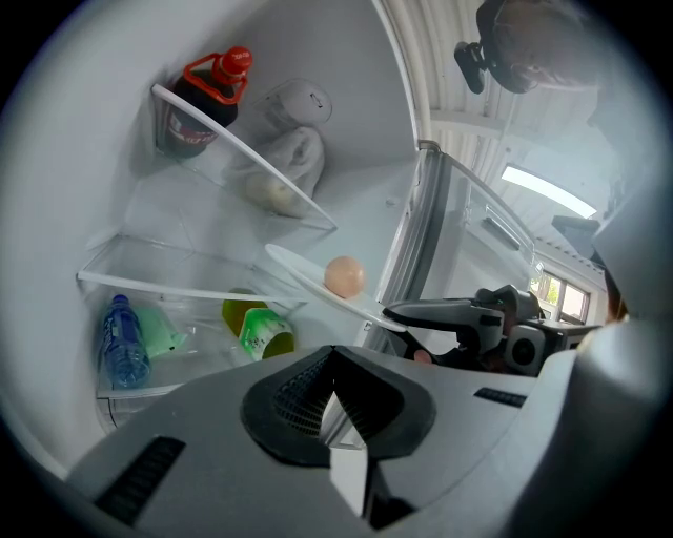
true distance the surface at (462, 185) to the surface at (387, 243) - 230 millimetres
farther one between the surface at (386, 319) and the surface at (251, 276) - The surface at (251, 276)
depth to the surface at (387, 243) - 329 millimetres
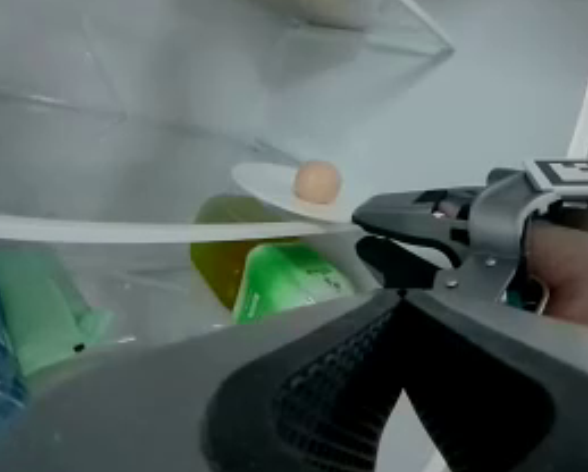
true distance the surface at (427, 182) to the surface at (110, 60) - 384 millimetres
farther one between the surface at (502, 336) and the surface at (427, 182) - The surface at (427, 182)
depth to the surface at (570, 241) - 130 millimetres
